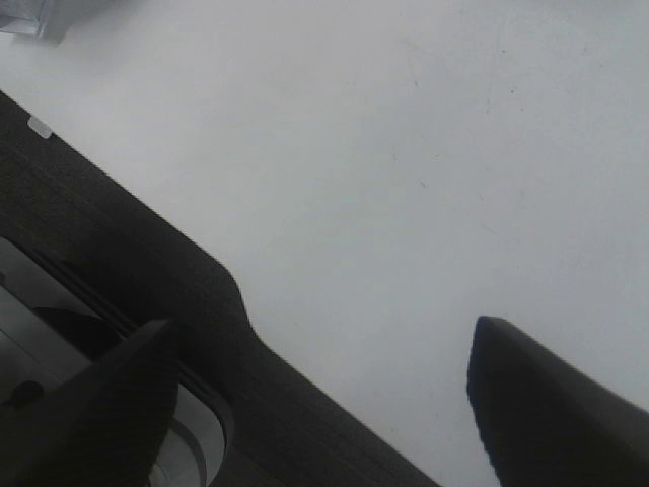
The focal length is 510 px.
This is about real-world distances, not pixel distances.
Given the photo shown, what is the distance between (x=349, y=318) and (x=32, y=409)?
11.36 inches

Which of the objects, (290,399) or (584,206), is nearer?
(584,206)

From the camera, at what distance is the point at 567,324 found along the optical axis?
363 millimetres

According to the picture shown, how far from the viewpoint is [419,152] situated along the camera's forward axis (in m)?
0.38

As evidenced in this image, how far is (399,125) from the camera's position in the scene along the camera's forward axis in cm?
38.6

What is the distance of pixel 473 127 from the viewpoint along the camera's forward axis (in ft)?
1.27

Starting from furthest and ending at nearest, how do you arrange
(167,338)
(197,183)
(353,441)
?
(353,441) → (197,183) → (167,338)

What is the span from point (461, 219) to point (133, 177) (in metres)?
0.24

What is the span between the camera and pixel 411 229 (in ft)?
1.22

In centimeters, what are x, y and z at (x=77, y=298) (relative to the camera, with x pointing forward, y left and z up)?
(88.2, 42.5, -12.8)

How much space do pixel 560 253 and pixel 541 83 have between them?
0.13 metres

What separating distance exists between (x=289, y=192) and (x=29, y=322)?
0.37 m

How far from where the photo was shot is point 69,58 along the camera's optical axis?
0.39 meters

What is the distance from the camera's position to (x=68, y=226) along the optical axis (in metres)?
1.09

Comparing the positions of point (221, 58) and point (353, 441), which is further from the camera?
point (353, 441)

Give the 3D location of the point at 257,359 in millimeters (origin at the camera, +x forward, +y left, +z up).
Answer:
(1080, 143, -287)

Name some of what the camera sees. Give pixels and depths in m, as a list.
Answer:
- dark strip (153,275): 1.081 m

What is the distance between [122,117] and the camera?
0.38 meters
